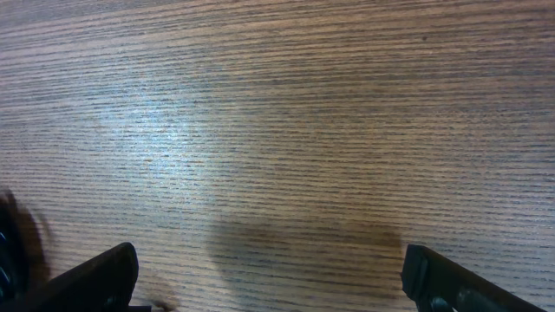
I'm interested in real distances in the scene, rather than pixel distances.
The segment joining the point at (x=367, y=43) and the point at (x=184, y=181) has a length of 94mm.
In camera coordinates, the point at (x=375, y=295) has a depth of 105mm.
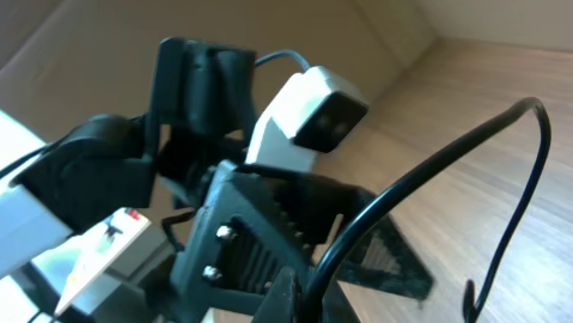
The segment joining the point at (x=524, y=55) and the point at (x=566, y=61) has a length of 83mm.
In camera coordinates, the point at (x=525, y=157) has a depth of 515mm.
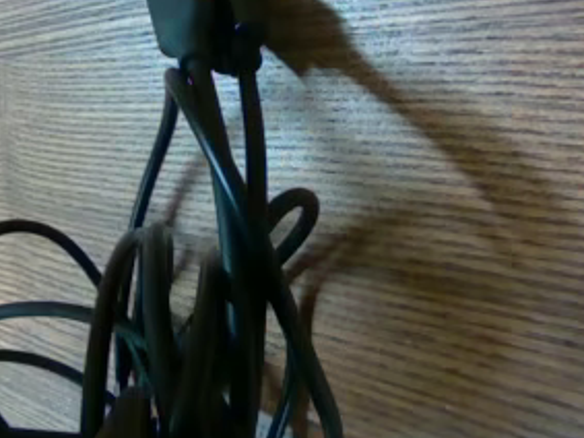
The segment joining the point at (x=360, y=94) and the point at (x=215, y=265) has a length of 48mm.
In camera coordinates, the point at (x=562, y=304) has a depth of 125mm.
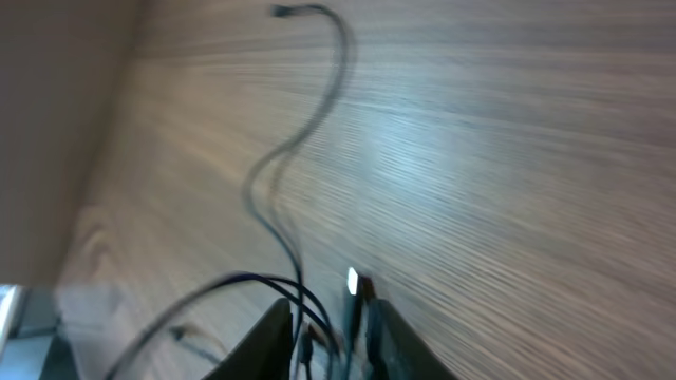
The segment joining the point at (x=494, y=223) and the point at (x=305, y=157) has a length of 155mm.
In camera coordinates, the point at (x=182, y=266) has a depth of 380mm.
